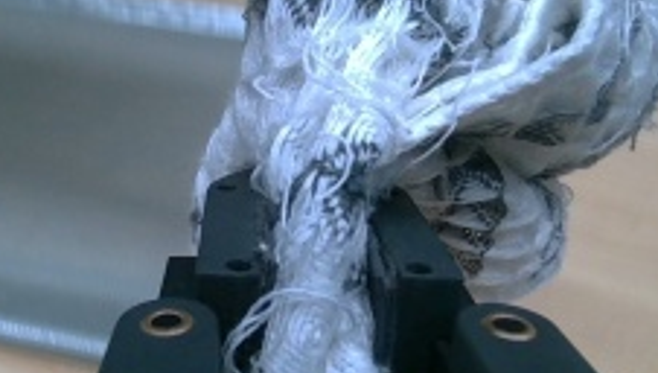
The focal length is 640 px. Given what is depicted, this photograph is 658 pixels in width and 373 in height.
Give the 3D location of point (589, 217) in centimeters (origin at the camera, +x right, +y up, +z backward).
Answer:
(12.2, -1.5, -31.6)

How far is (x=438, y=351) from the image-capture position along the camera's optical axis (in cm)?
7.9

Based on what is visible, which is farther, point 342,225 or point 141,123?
point 141,123

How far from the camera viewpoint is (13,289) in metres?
0.225

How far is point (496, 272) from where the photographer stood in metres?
0.139

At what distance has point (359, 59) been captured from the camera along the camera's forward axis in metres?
0.095

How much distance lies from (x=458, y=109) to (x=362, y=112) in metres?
0.015

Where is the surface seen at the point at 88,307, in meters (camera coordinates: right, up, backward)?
(-0.090, -0.045, -0.226)

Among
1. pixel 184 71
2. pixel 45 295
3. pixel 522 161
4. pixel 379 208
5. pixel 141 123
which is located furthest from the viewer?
pixel 184 71

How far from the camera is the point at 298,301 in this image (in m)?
0.080

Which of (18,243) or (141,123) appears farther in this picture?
(141,123)

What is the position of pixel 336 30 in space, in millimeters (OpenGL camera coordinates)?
(1, 23, -95)

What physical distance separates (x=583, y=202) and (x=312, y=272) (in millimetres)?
272

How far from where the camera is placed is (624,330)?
26.4cm

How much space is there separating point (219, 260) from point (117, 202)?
208 millimetres

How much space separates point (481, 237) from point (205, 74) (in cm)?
26.8

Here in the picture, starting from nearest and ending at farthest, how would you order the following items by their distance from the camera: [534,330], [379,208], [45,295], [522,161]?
[534,330] → [379,208] → [522,161] → [45,295]

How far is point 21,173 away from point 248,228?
0.229 m

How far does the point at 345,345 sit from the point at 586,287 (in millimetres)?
226

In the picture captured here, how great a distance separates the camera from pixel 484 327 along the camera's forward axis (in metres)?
0.075

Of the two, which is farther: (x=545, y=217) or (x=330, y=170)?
(x=545, y=217)

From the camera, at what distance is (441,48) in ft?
0.324

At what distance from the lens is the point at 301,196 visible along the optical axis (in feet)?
0.287
